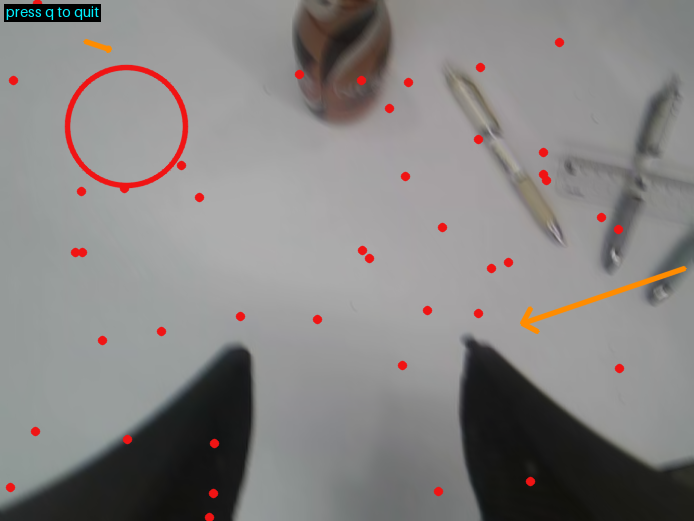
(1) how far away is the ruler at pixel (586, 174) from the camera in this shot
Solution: 37.8 centimeters
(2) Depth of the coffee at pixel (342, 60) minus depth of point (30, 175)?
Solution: -7.7 centimeters
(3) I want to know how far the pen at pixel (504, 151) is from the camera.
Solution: 36.9 centimeters
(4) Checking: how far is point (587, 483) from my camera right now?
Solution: 6.9 centimeters
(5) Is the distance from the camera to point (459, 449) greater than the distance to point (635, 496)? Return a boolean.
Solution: true
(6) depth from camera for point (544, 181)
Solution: 37.9 centimeters
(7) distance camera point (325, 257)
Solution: 36.6 centimeters
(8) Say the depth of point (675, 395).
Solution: 36.8 centimeters
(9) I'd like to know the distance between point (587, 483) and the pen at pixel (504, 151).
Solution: 32.4 centimeters
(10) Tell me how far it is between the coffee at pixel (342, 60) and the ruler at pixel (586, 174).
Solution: 20.0 centimeters
